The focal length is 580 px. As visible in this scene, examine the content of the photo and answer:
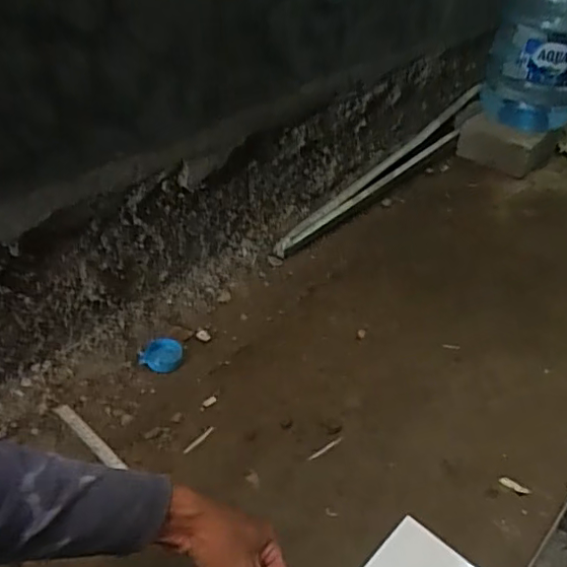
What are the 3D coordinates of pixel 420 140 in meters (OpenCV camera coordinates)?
(0.390, -0.403, 1.620)

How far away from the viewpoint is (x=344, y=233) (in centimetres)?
131.0

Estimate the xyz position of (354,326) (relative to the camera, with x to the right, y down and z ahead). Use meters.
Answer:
(0.136, 0.081, 1.081)

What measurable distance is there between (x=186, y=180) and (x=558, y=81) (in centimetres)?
112.8

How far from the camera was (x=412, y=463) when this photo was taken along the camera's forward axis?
0.828 meters

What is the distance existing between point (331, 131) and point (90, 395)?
78.6cm

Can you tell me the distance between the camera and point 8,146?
2.345 ft

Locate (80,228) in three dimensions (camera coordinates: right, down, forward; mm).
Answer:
(-290, -78, 864)

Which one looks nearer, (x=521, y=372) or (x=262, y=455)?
(x=262, y=455)

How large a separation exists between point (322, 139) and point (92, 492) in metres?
1.006

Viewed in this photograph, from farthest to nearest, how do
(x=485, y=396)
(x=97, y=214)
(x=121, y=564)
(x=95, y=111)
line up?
(x=485, y=396), (x=97, y=214), (x=95, y=111), (x=121, y=564)

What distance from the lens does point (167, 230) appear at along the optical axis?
1.032 meters

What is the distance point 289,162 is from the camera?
1238 millimetres

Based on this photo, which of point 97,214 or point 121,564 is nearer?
point 121,564

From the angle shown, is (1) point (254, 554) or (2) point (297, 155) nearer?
(1) point (254, 554)

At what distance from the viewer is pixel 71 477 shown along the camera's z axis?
1.528ft

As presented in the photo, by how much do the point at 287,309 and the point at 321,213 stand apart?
0.314 meters

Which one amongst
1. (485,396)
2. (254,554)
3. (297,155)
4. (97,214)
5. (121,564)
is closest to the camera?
(254,554)

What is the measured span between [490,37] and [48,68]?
152.3cm

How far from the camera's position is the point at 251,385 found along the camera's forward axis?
3.167ft

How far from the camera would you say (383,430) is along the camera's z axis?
34.56 inches

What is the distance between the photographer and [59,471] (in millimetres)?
464

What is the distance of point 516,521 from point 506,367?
0.344m
